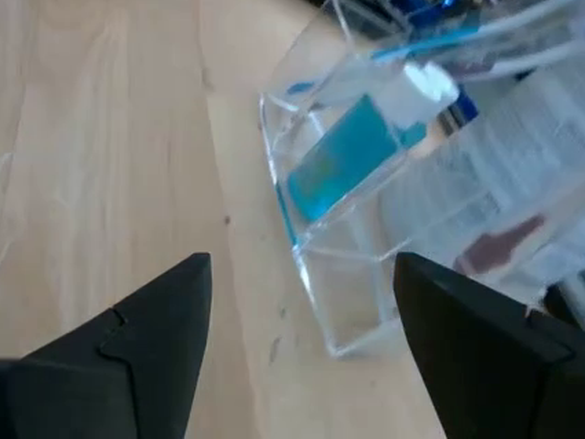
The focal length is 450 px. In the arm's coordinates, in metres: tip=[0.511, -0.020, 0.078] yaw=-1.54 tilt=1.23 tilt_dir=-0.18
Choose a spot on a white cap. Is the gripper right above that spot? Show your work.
White cap: pixel (420, 92)
Where the gripper would land: (176, 383)
Gap right in the image ≈ 0.065 m
Gap up in the image ≈ 0.116 m
Image right, in the arm's axes = (cos(yaw), sin(yaw)) = (cos(-1.54), sin(-1.54)) = (0.031, -1.000)
Image up, in the arm's axes = (-sin(yaw), cos(yaw)) = (1.000, 0.031)
Move = gap right × image right + gap up × image up = 0.065 × (0.031, -1.000) + 0.116 × (1.000, 0.031) = (0.118, -0.061) m
Goal = tip + move = (0.511, -0.020) + (0.118, -0.061) = (0.629, -0.081) m
Distance to move = √(0.118² + (-0.061)²) = 0.133 m
Lined up (within 0.02 m)? 0.133 ≥ 0.02, so no
